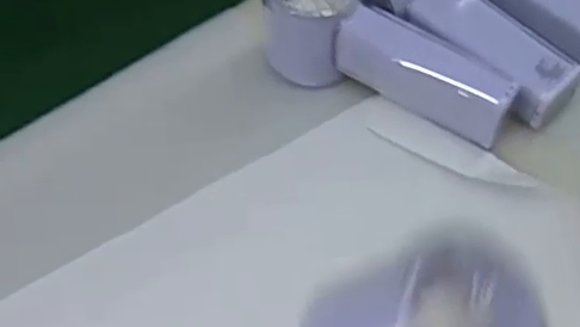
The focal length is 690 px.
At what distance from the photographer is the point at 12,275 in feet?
1.308

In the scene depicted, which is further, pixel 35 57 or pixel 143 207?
pixel 35 57

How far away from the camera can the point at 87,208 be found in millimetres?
414

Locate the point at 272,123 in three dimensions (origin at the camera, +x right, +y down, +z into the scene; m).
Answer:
(-0.010, -0.024, 0.428)

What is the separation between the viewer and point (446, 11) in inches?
15.62

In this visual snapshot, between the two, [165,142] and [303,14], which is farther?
[165,142]

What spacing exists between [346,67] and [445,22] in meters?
0.063

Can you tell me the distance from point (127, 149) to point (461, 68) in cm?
19.8

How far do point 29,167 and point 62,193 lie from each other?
2.4cm

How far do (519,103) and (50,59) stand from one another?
0.368m

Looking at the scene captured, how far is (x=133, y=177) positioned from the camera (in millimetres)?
418

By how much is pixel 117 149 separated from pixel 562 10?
272mm

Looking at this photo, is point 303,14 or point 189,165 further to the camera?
point 189,165

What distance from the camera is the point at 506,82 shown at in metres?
0.350

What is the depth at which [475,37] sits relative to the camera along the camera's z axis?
1.276 feet

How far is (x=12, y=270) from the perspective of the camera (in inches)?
15.71

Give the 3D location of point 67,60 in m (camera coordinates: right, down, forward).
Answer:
(-0.172, -0.080, 0.569)

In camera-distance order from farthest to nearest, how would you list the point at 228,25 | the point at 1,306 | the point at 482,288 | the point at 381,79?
the point at 228,25 > the point at 381,79 > the point at 1,306 > the point at 482,288

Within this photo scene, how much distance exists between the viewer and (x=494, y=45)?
0.384m

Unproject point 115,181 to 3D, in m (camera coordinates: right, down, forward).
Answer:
(-0.101, 0.011, 0.416)

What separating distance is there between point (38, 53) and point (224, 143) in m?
0.214

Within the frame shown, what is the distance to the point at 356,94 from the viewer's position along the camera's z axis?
1.364 ft

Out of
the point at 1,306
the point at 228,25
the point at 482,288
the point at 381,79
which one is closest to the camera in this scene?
the point at 482,288
